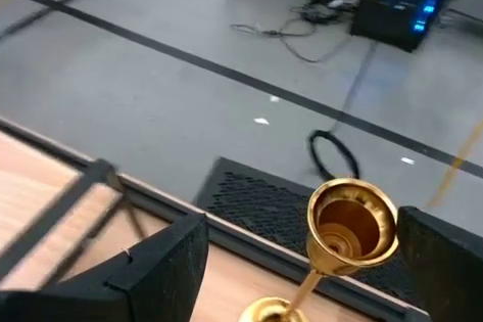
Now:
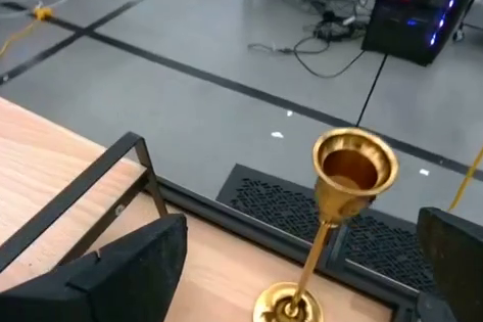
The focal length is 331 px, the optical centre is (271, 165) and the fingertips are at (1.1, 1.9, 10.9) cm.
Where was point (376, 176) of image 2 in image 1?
[378, 238]
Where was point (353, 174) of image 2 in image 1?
[353, 226]
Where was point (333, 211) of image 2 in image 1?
[326, 269]
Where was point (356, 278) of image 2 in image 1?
[344, 293]
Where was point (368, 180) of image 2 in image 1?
[368, 237]
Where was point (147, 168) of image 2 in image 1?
[121, 193]
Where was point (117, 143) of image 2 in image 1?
[89, 171]
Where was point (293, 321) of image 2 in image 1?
out of view
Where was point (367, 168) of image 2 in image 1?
[369, 224]
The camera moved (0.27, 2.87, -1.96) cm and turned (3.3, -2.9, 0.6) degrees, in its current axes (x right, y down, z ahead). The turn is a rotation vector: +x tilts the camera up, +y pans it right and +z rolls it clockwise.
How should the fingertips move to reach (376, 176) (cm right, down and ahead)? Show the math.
In image 1: (378, 238)
Lens distortion: small
With the camera's turn undone = (378, 238) rotated by (-3.3, 2.9, -0.6) degrees = (399, 259)
Disparity in y = 259 - 176 = 83 px
Pixels from centre = 259 - 165 = 94 px
Depth = (focal length * move down - pixels from centre * move ahead) / disparity = (331 * 2.87 - 94 * (-1.96)) / 83 = (949.97 - (-184.24)) / 83 = 1134.21 / 83 = 13.7 cm
Right of the camera = (x - centre x) * depth / focal length = (376 - 271) * 13.7 / 331 = 4.3 cm
Down from the camera = (y - centre y) * depth / focal length = (176 - 165) * 13.7 / 331 = 0.5 cm
Offset = (right, down, depth) - fingertips = (4.3, 0.5, 13.7) - (1.1, 1.9, 10.9) = (3.2, -1.4, 2.8) cm
Between the fingers? no
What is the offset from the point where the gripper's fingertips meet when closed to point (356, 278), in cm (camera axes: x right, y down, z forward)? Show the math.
In image 1: (344, 293)
Lens distortion: small
With the camera's turn undone = (344, 293) rotated by (-3.3, 2.9, -0.6) degrees = (365, 316)
Disparity in y = 316 - 278 = 38 px
Pixels from centre = 316 - 165 = 151 px
Depth = (focal length * move down - pixels from centre * move ahead) / disparity = (331 * 2.87 - 151 * (-1.96)) / 38 = (949.97 - (-295.96)) / 38 = 1245.93 / 38 = 32.8 cm
Right of the camera ~ 8.6 cm
Down from the camera ~ 11.3 cm
Offset = (right, down, depth) - fingertips = (8.6, 11.3, 32.8) - (1.1, 1.9, 10.9) = (7.5, 9.4, 21.9) cm
Between the fingers? no
